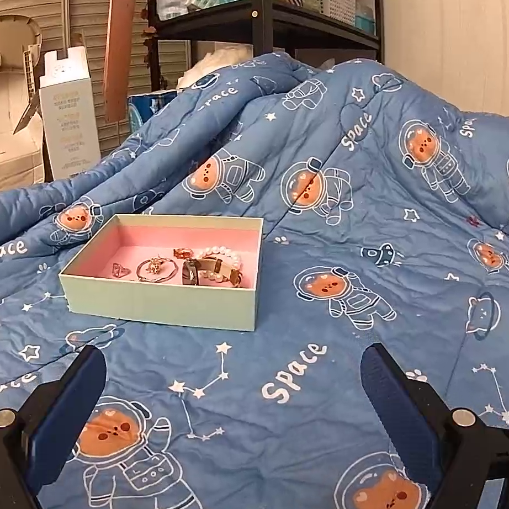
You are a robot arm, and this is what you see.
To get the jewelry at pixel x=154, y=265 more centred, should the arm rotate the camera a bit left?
yes
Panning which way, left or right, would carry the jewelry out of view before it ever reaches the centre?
right
